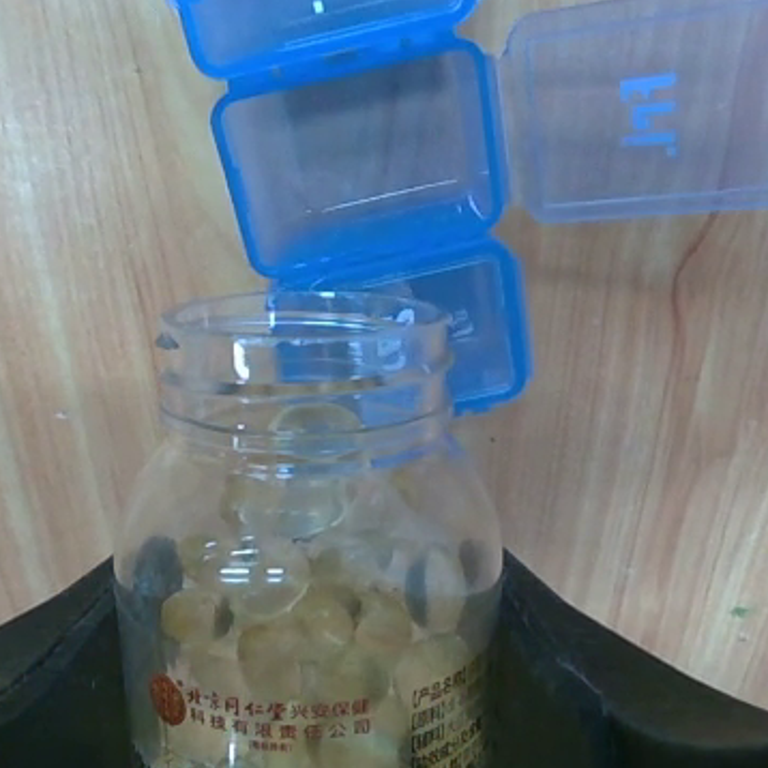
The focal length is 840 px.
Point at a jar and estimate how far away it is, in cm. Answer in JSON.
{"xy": [307, 563], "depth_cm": 9.1}
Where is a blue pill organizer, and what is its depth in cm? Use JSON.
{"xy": [378, 140], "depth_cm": 13.2}
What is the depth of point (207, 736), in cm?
9.4
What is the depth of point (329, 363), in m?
0.091
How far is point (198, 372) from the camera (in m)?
0.092
